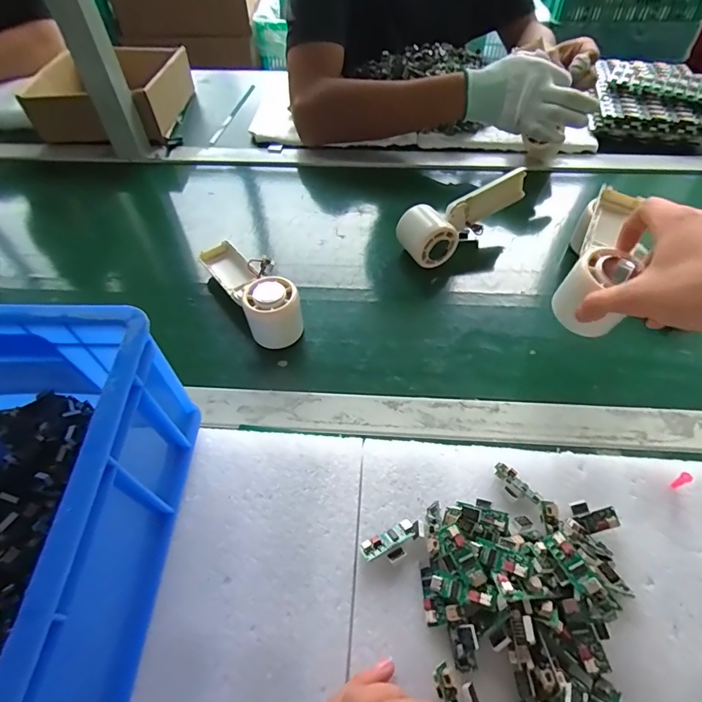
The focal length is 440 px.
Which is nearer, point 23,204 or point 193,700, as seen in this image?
point 193,700

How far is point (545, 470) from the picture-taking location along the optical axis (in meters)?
0.343

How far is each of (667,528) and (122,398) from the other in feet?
1.239

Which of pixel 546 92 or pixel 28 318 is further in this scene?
pixel 546 92

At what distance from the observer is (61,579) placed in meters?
0.194

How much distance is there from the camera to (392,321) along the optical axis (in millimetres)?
477

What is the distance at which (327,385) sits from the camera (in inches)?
17.09

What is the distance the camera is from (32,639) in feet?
0.598

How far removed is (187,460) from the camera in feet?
1.141

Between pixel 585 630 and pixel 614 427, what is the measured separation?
0.628 feet

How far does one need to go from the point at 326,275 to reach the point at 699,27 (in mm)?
2611

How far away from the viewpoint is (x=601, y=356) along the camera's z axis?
0.448m

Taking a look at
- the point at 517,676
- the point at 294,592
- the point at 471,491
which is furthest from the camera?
the point at 471,491

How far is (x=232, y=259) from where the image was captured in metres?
0.516

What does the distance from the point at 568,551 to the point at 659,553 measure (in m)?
0.083

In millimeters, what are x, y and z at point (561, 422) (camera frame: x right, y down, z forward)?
(191, 65, 396)

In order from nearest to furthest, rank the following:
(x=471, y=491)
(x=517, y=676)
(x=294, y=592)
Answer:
(x=517, y=676)
(x=294, y=592)
(x=471, y=491)

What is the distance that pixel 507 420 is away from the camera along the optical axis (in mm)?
401

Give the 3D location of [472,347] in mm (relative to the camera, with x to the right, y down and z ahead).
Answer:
(126, -3, 454)

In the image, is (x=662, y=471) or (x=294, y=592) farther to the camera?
(x=662, y=471)

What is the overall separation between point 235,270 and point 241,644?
0.370 meters

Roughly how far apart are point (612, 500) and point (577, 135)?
0.585 metres

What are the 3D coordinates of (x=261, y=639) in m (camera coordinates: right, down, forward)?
(-0.057, 0.183, 0.277)
